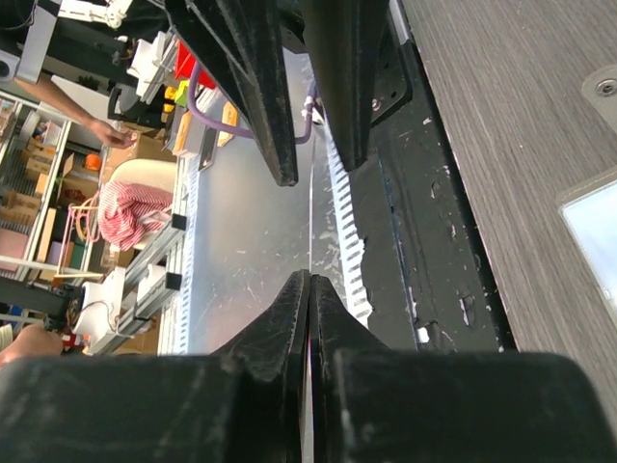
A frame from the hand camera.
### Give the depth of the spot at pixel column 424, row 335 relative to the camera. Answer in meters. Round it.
About 0.30 meters

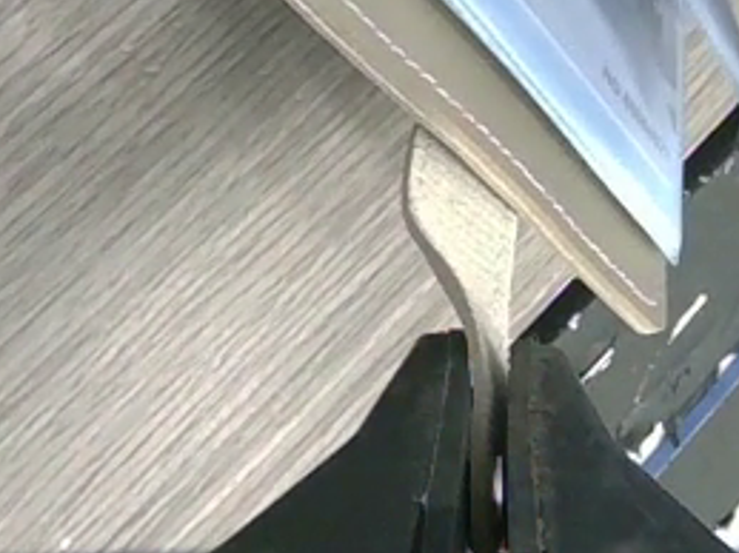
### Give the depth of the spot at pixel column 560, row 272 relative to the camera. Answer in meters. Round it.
About 0.25 meters

